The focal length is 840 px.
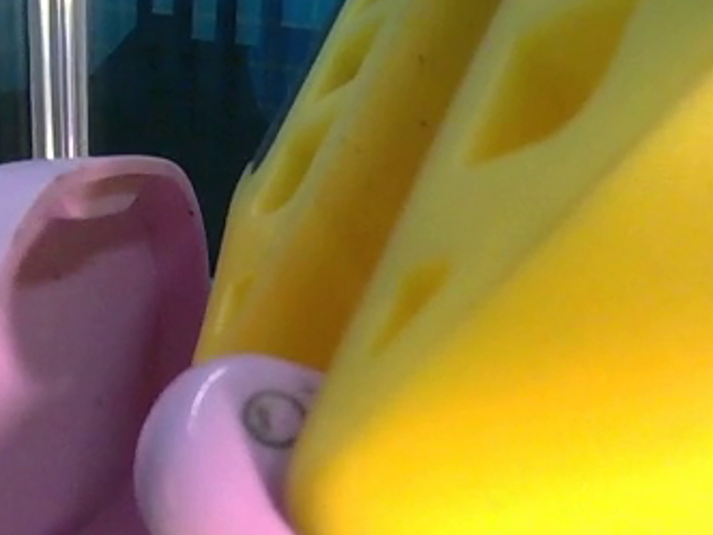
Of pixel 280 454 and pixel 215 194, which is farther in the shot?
pixel 215 194

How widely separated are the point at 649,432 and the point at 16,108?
824 mm

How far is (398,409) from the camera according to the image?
0.042m

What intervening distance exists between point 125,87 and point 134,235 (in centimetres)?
75.6

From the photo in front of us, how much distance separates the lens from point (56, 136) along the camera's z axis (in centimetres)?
80.4

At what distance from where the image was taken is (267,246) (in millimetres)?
69

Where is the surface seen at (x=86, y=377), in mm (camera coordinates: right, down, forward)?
(-25, 10, 77)

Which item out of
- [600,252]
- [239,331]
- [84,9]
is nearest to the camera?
[600,252]

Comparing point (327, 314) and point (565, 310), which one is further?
point (327, 314)

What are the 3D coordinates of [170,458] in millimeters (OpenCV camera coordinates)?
(-11, 11, 48)

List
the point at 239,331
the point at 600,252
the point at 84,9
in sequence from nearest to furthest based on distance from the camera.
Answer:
the point at 600,252, the point at 239,331, the point at 84,9

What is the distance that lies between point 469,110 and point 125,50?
0.795m

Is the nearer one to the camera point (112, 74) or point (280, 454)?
point (280, 454)

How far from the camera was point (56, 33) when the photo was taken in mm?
779

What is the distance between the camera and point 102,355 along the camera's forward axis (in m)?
0.080

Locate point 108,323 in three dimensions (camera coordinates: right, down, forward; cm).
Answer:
(-2.5, 0.6, 8.1)

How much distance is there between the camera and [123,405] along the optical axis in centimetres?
8.6

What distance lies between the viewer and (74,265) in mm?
75

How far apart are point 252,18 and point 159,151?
0.511 ft

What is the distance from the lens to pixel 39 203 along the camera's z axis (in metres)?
0.062

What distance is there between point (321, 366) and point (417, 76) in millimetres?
26

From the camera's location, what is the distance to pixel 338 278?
0.066 metres
